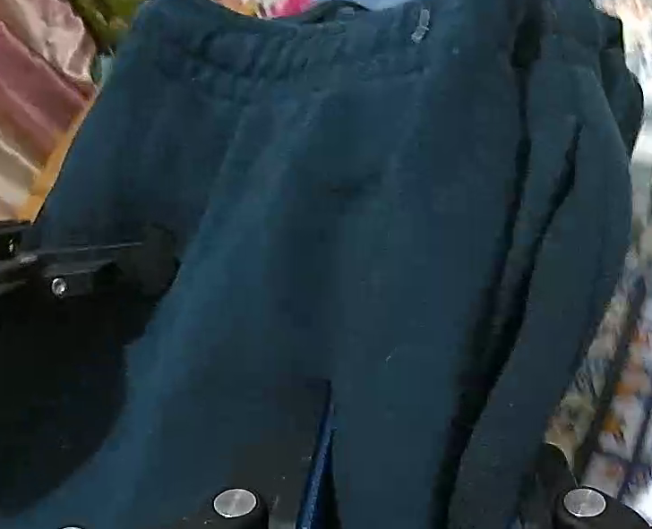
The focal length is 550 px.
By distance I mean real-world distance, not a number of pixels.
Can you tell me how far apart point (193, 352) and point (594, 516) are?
0.099m

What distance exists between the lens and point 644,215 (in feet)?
0.735

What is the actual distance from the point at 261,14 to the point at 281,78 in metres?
0.707

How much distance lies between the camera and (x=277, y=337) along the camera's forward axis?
12.5 centimetres

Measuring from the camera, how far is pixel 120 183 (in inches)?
6.59

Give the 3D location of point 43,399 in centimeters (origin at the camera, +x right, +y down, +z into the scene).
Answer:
(-9.5, 4.4, 16.3)

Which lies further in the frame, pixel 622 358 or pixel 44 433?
pixel 622 358

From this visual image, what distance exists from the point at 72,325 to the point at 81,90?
1.736m

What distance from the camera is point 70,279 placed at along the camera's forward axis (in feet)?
0.487

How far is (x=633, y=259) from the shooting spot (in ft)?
0.725

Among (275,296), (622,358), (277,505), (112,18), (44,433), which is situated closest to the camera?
(277,505)

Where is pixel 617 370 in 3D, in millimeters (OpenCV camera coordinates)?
(117, 43, 199)

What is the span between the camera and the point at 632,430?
181mm

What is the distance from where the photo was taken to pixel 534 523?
2.67 inches

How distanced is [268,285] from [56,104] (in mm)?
1774

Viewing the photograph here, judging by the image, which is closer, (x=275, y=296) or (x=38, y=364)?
(x=275, y=296)

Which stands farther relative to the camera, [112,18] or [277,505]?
[112,18]

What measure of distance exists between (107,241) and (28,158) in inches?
64.99

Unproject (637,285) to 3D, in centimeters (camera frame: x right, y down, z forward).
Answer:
(13.5, 0.9, 21.4)

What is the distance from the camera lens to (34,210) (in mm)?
784

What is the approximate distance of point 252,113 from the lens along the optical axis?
16.7 cm

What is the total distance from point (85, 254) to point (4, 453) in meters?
0.079

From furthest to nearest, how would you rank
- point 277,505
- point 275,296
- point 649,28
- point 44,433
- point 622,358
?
point 649,28
point 622,358
point 44,433
point 275,296
point 277,505
